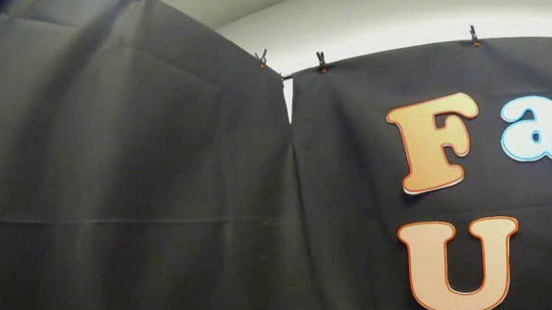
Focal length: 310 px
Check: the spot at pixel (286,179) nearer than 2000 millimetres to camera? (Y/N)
Y.

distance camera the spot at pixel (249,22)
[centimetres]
212.3 centimetres.

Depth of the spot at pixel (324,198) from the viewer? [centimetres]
98.0 centimetres.

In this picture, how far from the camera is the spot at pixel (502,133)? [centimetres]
68.5 centimetres.

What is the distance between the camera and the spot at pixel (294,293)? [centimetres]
81.4 centimetres.

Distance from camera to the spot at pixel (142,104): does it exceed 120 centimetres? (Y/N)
N.

